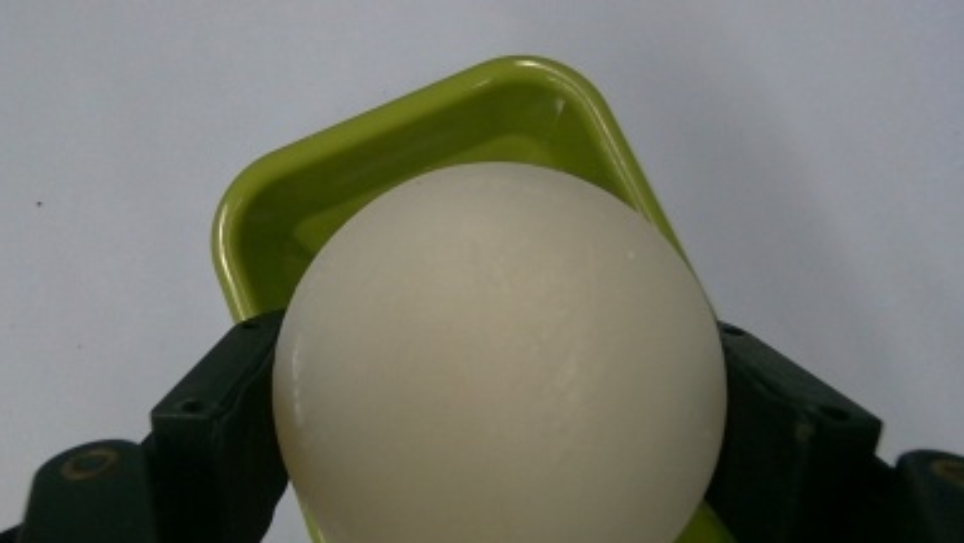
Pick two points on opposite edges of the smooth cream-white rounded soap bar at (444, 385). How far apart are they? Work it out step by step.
Real size ≈ 6.3 cm
Edge pixels: (276, 385), (723, 385)
Apparent size = 723 - 276 = 447 px
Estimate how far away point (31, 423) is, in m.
0.154
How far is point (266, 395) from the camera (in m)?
0.076
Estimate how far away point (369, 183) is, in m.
0.134
